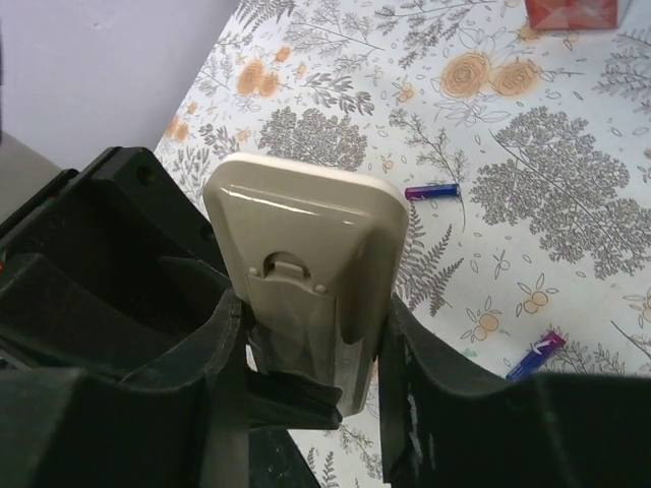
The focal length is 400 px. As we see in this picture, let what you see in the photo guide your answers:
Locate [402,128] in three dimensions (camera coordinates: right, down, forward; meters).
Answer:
(0.067, -0.105, 0.349)

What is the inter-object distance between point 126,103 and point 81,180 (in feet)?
1.714

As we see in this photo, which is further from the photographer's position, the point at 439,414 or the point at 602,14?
the point at 602,14

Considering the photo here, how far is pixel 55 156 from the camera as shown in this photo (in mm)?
565

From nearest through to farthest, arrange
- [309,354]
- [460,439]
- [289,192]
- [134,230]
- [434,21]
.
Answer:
[460,439] → [289,192] → [309,354] → [134,230] → [434,21]

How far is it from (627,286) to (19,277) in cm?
29.2

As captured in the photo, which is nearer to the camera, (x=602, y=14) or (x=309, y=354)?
(x=309, y=354)

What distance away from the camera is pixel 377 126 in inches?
14.36

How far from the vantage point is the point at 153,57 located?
1.834ft

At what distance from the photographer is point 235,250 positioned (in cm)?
10.0

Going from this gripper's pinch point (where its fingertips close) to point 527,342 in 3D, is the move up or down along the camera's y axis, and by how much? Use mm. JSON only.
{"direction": "down", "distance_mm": 42}

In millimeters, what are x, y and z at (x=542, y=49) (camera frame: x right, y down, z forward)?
(159, -146, 289)

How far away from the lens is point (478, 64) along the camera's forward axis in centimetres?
31.7

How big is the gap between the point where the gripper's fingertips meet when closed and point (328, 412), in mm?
42

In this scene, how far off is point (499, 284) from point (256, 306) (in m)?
0.215

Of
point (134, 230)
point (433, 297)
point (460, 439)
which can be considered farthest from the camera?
point (433, 297)

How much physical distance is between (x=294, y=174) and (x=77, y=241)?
0.092 meters

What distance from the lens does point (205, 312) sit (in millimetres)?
181

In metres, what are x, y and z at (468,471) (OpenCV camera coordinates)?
(0.024, 0.037, 0.066)

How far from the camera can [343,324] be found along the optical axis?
109mm

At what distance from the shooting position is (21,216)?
0.129 metres

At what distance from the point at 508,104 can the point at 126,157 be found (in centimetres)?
27.0

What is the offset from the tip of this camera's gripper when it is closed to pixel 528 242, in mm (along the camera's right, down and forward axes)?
(140, -23, 122)

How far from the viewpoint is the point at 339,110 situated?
397mm

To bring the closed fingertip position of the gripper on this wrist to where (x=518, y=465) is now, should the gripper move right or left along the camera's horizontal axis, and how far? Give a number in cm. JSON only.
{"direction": "right", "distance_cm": 2.7}

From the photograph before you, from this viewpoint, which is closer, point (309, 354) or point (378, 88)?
point (309, 354)

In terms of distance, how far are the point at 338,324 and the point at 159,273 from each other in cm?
9.4
